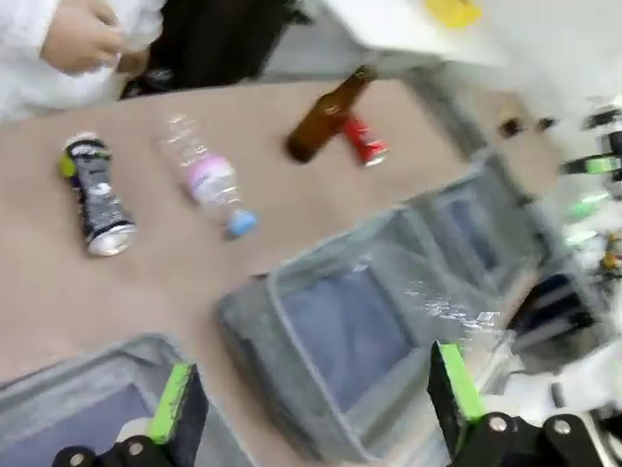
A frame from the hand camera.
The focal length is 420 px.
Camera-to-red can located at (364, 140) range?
72.1cm
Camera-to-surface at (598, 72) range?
223.1cm
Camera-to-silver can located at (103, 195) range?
39.8cm
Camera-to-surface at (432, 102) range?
301.9cm
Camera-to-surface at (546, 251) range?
165.6cm
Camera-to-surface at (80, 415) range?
31.8cm
